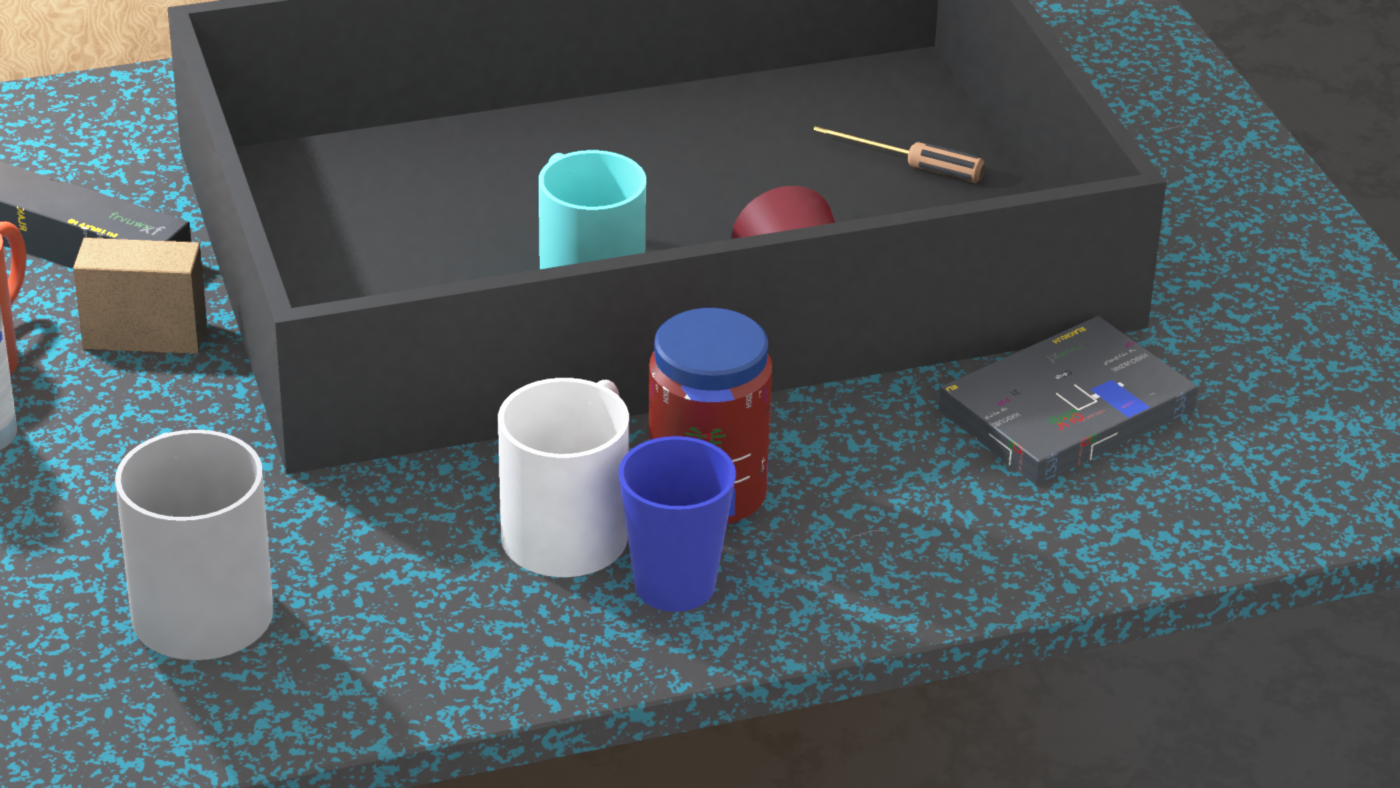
<question>Identify whichever of the screwdriver at x=932, y=159 and the jar at x=716, y=393 lies farther from the camera.</question>
<answer>Seen from the camera, of the screwdriver at x=932, y=159 and the jar at x=716, y=393 the further one is the screwdriver.</answer>
<question>What depth would a depth sensor at the camera report for the mug at x=590, y=208 in meters?</question>
<answer>The distance from the camera to the mug at x=590, y=208 is 2.15 m.</answer>
<question>Is point x=262, y=267 or point x=596, y=114 the nearer one?</question>
<answer>Measured from the camera, the closer of point x=262, y=267 and point x=596, y=114 is point x=262, y=267.</answer>
<question>Estimate how far from the lens the box at x=1067, y=399 is. Answer in meters.</question>
<answer>The camera sees the box at x=1067, y=399 at a depth of 2.12 m.</answer>
<question>What's the depth of point x=1097, y=141 in this frame in meters?</question>
<answer>The distance from the camera to point x=1097, y=141 is 2.22 m.</answer>
<question>Find the depth of point x=641, y=373. Answer in meters.</question>
<answer>From the look of it, point x=641, y=373 is 2.11 m from the camera.</answer>
<question>I'd like the distance from the camera to point x=878, y=378. Answer in meters.</question>
<answer>From the lens, point x=878, y=378 is about 2.17 m away.</answer>
<question>Find the distance between the screwdriver at x=932, y=159 and point x=14, y=396. Answer in meters.</question>
<answer>The 3D distance between the screwdriver at x=932, y=159 and point x=14, y=396 comes to 0.68 m.</answer>
